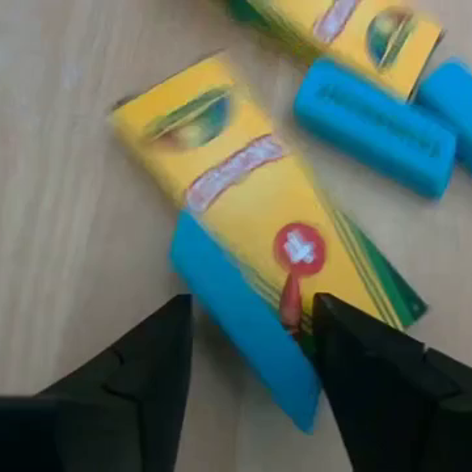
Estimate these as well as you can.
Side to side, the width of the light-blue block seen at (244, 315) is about 0.4 inches.
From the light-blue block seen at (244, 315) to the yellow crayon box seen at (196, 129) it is 1.9 inches.
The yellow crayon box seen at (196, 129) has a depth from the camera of 4.2 inches.
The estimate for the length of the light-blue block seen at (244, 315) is 2.0 inches.
